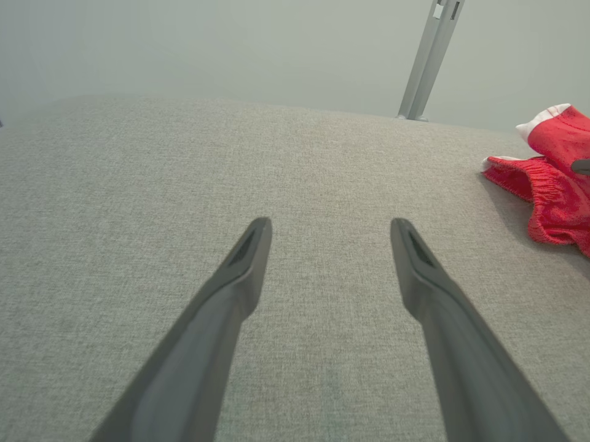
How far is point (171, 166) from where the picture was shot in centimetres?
27.3

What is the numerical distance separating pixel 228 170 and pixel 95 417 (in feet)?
0.628

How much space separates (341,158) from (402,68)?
19.88 inches

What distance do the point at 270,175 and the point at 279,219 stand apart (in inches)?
2.24

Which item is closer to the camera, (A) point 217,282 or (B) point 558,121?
(A) point 217,282

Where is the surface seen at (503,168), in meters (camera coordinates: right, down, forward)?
(0.204, -0.051, 0.270)

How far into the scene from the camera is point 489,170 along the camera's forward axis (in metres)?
0.292

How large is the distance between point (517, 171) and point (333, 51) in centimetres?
50.8

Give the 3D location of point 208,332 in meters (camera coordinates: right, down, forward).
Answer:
(-0.020, 0.026, 0.071)

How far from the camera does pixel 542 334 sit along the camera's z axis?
0.178 m

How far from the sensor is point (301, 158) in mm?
297

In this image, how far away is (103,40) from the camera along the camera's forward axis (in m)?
0.613

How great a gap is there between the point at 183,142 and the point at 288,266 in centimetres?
18.5

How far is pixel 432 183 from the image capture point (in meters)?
0.282

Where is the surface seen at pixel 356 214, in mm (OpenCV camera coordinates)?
(51, -5, 242)

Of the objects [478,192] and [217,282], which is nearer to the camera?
[217,282]

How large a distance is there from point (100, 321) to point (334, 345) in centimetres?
13.0

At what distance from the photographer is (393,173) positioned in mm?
290

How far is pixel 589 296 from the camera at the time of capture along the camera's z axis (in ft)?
0.652

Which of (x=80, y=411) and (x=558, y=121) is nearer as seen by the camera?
(x=80, y=411)

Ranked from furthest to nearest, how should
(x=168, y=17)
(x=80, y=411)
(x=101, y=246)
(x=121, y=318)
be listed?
(x=168, y=17)
(x=101, y=246)
(x=121, y=318)
(x=80, y=411)

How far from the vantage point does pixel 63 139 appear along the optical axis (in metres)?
0.303

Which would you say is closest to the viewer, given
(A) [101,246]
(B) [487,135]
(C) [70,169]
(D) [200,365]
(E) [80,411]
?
(D) [200,365]
